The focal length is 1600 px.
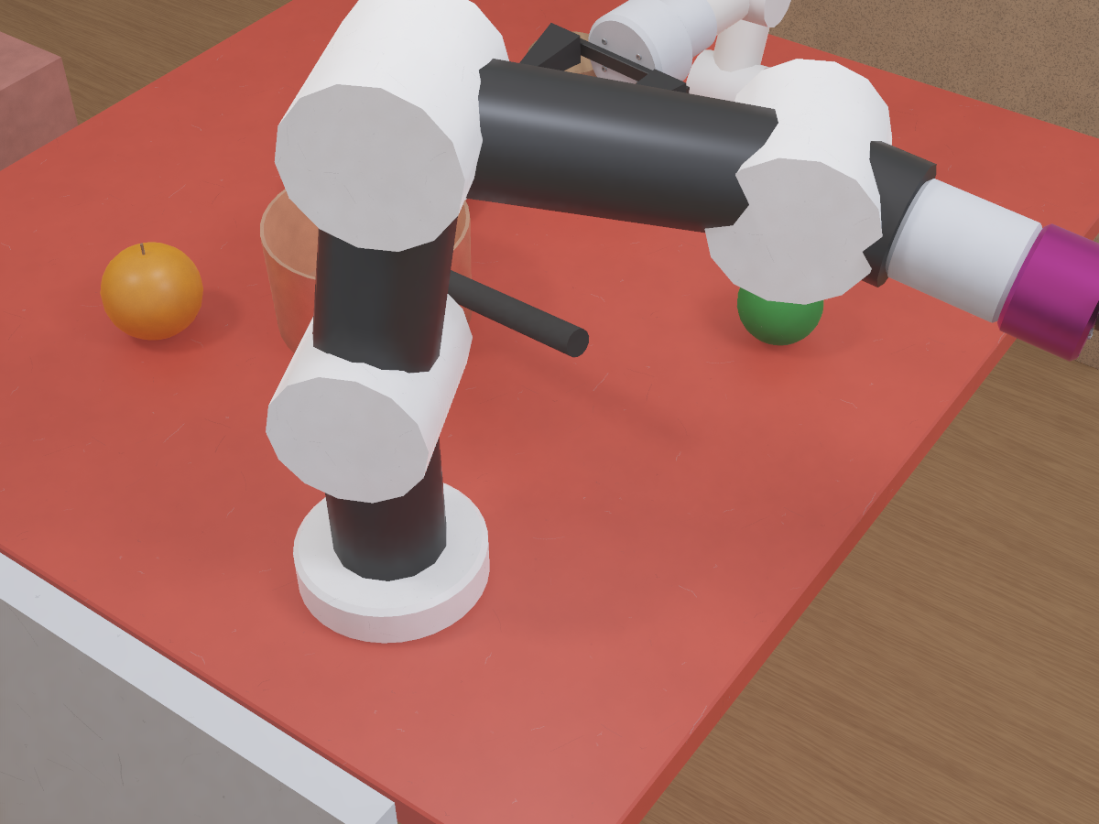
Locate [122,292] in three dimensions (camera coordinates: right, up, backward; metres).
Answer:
(-0.344, 0.096, -1.285)

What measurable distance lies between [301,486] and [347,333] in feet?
0.948

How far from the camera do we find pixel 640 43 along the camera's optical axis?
46.98 inches

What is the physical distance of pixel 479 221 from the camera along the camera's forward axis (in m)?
1.457

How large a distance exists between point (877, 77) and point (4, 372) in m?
0.903

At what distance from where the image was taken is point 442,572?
1.090m

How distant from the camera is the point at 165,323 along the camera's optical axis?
129.8cm

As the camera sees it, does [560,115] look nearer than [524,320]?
Yes

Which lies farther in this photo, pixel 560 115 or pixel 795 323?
pixel 795 323

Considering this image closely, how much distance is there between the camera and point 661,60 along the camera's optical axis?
1.194 metres

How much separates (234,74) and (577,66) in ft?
1.405

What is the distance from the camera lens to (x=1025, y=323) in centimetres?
90.8

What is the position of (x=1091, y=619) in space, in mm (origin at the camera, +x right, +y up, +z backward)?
(697, -267, -2057)

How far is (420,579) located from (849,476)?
1.119 feet

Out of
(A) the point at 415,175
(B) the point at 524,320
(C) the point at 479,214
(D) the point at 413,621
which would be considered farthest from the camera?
(C) the point at 479,214

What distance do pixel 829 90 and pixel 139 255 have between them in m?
0.610

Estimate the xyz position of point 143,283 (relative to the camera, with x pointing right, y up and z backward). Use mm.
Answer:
(-326, 103, -1283)

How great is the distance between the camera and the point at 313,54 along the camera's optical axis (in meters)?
1.686

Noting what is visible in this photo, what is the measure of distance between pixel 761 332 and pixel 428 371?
39.5 centimetres

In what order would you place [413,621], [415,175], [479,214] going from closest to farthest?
[415,175], [413,621], [479,214]

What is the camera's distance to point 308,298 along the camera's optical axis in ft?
4.122

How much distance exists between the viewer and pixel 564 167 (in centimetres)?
87.9
